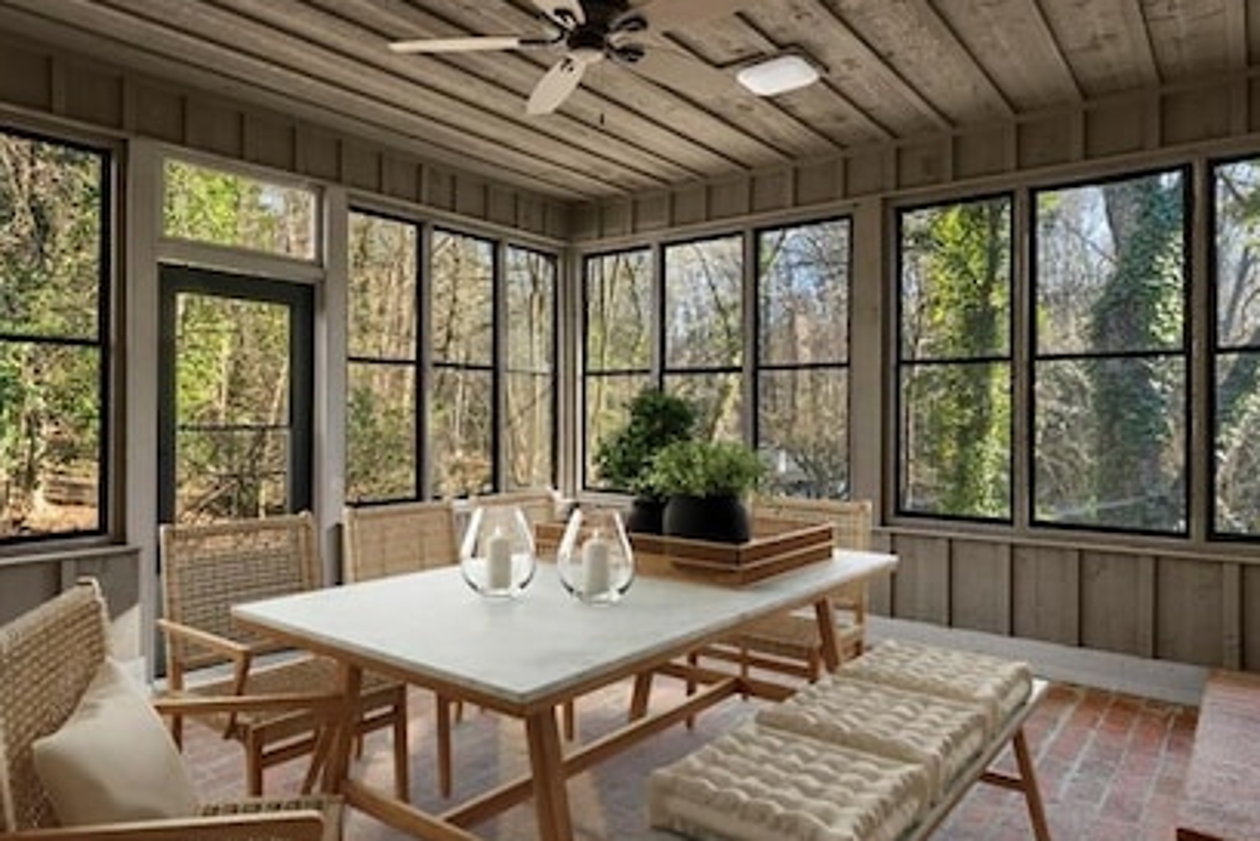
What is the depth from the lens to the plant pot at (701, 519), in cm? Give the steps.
Edge pixels: (662, 519), (749, 519)
Real span across the view ≈ 27.2 cm
Span in pixels = 749 - 662 = 87 px
Focal length ≈ 890 px
Distance from the camera = focal length · real span / span in pixels = 890 · 27.2 / 87 = 278.3 cm
